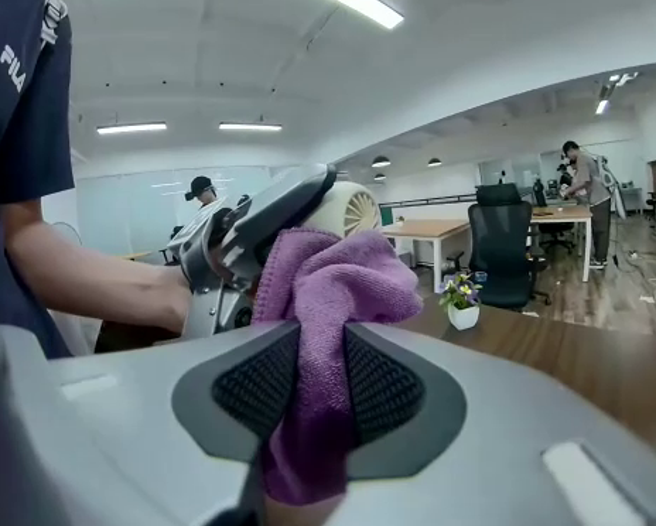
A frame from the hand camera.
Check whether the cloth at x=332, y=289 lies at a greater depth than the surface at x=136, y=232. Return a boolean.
False
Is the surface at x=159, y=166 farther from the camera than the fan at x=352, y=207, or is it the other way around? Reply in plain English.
Farther: the surface at x=159, y=166
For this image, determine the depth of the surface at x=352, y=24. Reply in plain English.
Close to 1.85 m.
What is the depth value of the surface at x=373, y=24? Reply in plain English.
About 1.84 m.
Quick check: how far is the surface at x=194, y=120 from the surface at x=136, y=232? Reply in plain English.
Somewhere around 2.88 m.
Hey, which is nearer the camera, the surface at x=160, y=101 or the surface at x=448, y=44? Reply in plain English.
The surface at x=448, y=44 is nearer.
